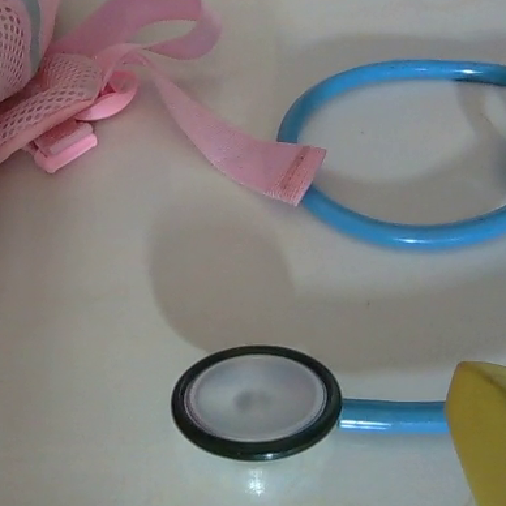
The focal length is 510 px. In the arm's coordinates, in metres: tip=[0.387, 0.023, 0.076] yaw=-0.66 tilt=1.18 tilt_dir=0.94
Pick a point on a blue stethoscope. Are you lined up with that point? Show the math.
Blue stethoscope: pixel (256, 401)
Spot straight below the gripper: (204, 451)
Offset right in the picture ≈ 0.014 m
Offset up in the picture ≈ 0.015 m
Picture right, in the arm's axes = (cos(yaw), sin(yaw)) = (cos(-0.66), sin(-0.66)) = (0.790, -0.613)
Picture up, in the arm's axes = (-sin(yaw), cos(yaw)) = (0.613, 0.790)
Move = offset right × picture right + offset up × picture up = 0.014 × (0.790, -0.613) + 0.015 × (0.613, 0.790) = (0.020, 0.003) m
New position = tip + move = (0.387, 0.023) + (0.020, 0.003) = (0.407, 0.026) m
Length of the move = √(0.020² + 0.003²) = 0.02022 m
Lined up (within 0.02 m)? 0.02022 ≥ 0.02, so no
